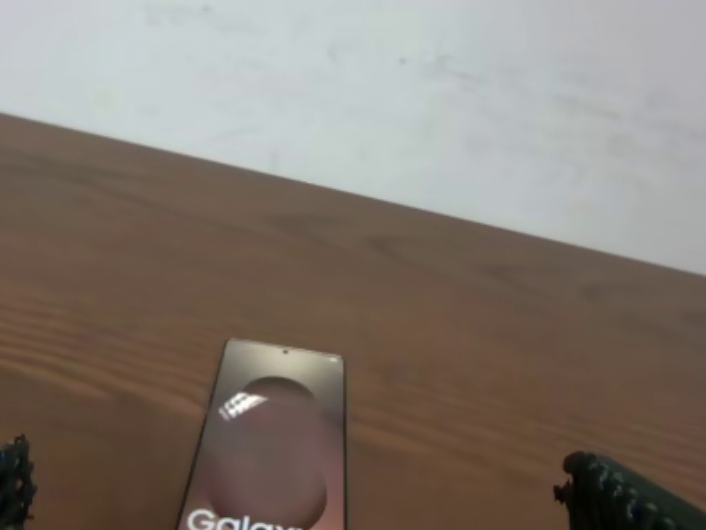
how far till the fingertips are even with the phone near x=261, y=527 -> 11.2 cm
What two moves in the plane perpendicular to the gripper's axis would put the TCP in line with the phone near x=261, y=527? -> Left: 2.2 cm, down: 14.0 cm
